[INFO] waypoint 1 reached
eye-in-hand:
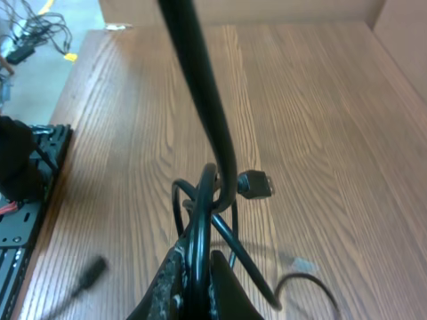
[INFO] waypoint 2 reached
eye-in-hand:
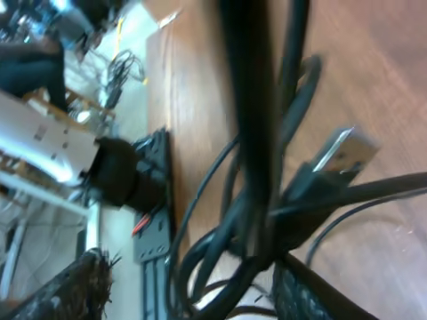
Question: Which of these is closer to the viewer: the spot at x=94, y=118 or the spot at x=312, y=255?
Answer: the spot at x=312, y=255

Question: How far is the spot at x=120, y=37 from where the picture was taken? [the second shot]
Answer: around 3142 mm

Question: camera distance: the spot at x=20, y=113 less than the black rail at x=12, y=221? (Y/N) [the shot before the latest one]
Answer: N

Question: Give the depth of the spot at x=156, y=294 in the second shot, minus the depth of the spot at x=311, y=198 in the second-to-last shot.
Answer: -90 mm

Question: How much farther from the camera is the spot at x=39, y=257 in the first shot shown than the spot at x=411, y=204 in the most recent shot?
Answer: 105 mm

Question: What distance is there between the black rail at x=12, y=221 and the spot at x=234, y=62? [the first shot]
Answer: around 574 mm

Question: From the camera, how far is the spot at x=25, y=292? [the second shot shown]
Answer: around 1872 mm

